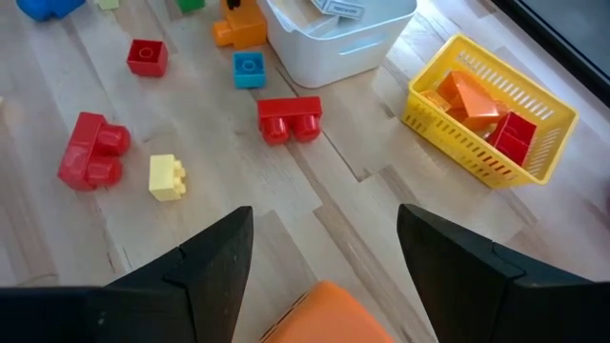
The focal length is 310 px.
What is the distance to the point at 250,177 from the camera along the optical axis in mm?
304

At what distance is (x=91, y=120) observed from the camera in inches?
10.77

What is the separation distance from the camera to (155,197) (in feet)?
0.935

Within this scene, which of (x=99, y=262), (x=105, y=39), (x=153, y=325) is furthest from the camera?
(x=105, y=39)

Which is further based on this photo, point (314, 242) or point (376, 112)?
point (376, 112)

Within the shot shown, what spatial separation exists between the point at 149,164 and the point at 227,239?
0.254m

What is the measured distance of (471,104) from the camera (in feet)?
1.102

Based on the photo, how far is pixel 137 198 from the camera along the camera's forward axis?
0.283 m

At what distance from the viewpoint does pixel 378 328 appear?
19.0cm

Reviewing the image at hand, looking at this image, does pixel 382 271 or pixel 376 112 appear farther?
pixel 376 112

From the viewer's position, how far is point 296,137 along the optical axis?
318 millimetres

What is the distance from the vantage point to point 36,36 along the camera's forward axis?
13.38 inches

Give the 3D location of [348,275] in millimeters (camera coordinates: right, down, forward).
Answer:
(40, 95, 278)

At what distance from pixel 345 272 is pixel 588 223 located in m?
0.275

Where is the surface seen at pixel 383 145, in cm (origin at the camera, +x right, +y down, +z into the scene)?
(8.7, -2.7, 33.9)

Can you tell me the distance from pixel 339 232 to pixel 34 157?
291mm

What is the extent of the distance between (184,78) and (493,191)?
356mm

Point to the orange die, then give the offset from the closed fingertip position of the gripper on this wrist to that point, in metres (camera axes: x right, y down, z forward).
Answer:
(328, 314), offset (0.005, 0.070, 0.080)
